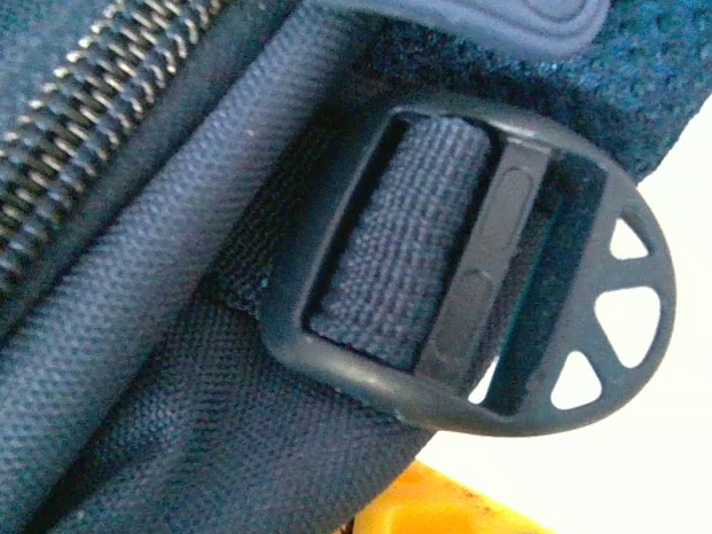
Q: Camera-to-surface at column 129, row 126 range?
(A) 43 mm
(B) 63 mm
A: B
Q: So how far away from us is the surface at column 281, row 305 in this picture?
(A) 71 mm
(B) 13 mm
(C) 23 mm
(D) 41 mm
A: A
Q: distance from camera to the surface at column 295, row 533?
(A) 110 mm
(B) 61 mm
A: B
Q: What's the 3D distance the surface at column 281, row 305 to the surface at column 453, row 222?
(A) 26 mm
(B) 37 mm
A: A
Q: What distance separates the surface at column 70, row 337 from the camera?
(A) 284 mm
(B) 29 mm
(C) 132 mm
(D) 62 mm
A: D
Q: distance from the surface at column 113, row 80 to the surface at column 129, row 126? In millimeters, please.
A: 5 mm
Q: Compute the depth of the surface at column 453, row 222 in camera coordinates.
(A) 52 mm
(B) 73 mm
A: B
